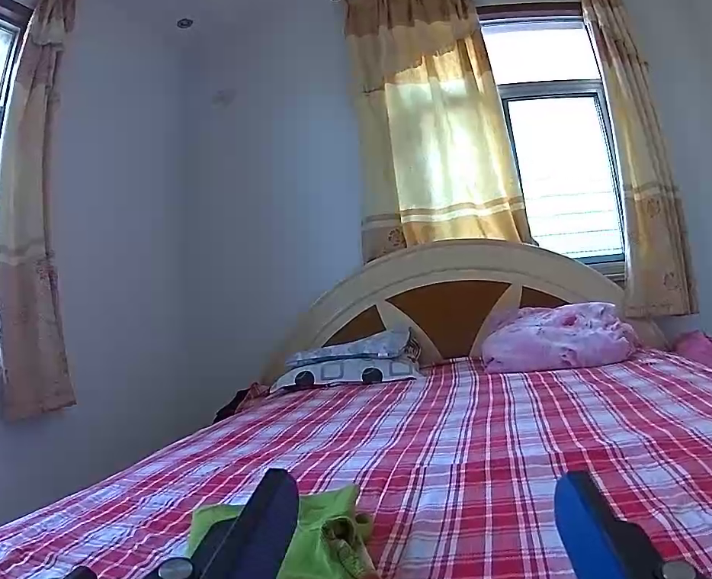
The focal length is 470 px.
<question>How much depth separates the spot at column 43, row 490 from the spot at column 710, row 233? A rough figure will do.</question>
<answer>47cm</answer>
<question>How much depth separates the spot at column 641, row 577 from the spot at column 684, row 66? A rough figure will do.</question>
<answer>179cm</answer>
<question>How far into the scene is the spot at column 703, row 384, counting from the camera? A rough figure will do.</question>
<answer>94cm</answer>
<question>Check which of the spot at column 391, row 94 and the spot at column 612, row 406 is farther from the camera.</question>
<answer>the spot at column 391, row 94</answer>
